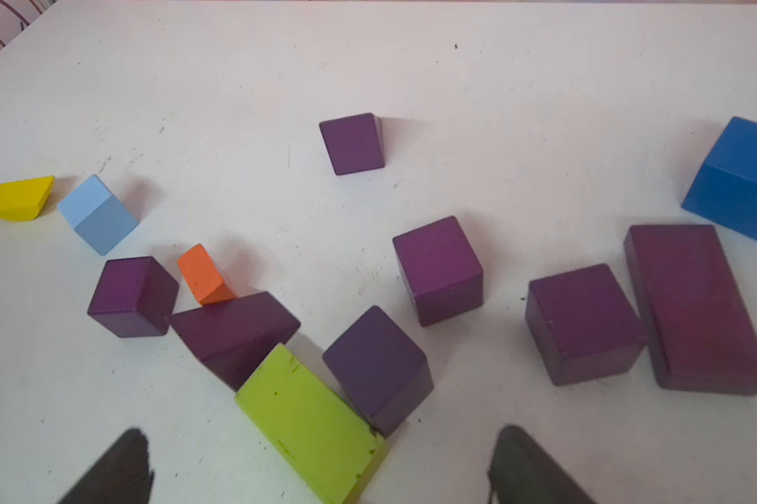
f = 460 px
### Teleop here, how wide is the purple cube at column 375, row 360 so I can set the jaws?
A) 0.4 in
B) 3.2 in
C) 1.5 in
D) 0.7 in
C

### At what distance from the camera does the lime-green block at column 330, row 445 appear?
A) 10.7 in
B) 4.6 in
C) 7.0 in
C

